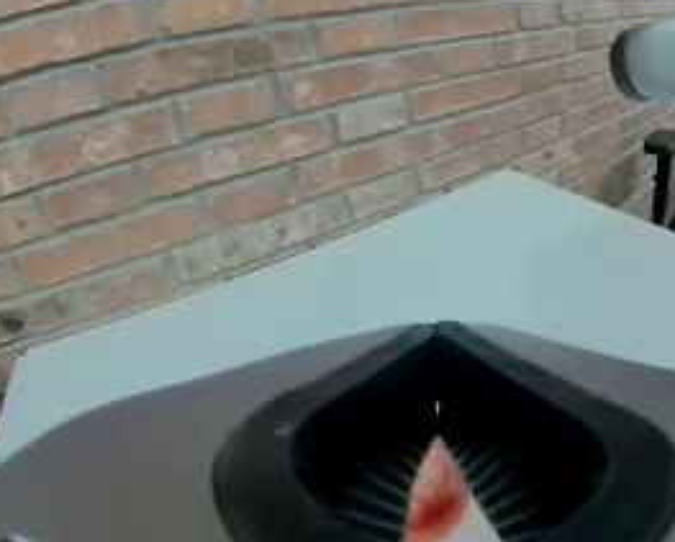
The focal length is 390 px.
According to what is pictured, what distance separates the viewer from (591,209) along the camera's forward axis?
0.458m

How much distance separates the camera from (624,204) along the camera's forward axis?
0.889m

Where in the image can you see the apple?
[435, 502]

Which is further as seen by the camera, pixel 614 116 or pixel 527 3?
pixel 614 116

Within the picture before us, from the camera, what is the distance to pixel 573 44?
1.825 ft

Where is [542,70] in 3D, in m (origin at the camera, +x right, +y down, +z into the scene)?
(0.359, -0.345, 0.555)

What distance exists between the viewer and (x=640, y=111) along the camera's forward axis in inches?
29.25

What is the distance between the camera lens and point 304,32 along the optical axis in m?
0.401

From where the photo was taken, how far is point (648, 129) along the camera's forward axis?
795 mm

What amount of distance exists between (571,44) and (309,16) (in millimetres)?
521

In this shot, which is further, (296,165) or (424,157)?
(424,157)

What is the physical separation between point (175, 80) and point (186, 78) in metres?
0.011

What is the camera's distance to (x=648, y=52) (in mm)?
77

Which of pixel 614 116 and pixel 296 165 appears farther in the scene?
pixel 614 116

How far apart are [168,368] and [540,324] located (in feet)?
1.223

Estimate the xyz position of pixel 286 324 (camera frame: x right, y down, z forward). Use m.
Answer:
(-0.055, 0.058, 0.443)

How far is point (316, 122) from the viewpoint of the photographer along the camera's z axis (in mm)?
462

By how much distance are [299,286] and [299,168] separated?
5.72 inches
